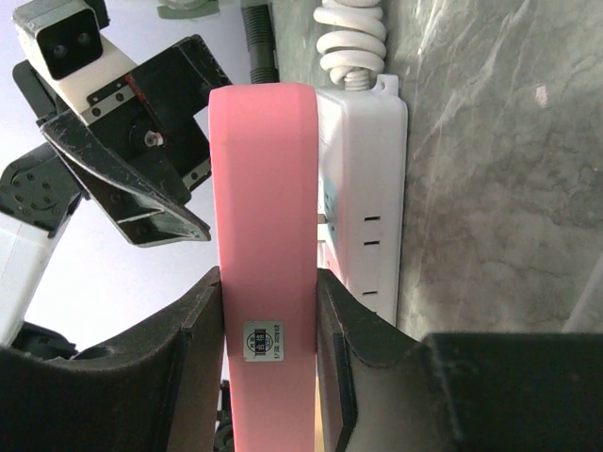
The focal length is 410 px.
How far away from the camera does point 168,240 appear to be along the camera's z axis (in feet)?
0.909

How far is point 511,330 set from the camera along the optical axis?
4.95 inches

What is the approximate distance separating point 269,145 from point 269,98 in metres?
0.013

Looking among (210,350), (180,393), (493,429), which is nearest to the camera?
(493,429)

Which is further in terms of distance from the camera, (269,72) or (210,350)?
(269,72)

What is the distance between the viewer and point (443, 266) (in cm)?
16.5

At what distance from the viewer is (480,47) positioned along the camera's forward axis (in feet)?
0.414

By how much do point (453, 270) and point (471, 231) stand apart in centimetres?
2.1

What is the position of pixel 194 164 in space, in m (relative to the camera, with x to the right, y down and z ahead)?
(-0.088, -0.051, 0.333)

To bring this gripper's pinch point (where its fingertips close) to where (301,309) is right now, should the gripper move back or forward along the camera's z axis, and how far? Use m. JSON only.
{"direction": "back", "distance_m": 0.020}

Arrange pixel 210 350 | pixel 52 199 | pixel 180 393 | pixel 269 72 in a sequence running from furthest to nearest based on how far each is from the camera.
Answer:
pixel 269 72 > pixel 52 199 > pixel 210 350 > pixel 180 393

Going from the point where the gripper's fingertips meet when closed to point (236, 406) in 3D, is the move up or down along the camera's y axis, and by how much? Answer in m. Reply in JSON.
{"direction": "down", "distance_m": 0.045}

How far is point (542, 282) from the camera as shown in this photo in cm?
11.0

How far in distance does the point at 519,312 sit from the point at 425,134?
0.081 m

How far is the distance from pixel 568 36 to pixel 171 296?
79.8cm

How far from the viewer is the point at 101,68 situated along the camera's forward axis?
0.925ft

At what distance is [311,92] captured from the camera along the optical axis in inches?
4.48

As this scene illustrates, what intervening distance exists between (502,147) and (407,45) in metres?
0.081

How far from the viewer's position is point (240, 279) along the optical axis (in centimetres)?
12.5

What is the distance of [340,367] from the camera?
77 mm

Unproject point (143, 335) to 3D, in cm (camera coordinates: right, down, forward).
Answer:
(-3.2, 2.2, 8.3)

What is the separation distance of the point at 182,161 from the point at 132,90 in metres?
0.064

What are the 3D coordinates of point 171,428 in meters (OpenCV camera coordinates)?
(-0.024, 0.037, 0.075)

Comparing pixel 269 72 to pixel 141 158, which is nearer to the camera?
pixel 141 158

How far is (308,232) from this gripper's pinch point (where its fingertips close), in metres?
0.034

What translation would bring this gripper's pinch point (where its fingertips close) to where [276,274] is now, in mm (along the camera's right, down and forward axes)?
(2, -3, -24)

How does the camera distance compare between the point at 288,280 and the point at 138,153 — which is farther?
the point at 138,153
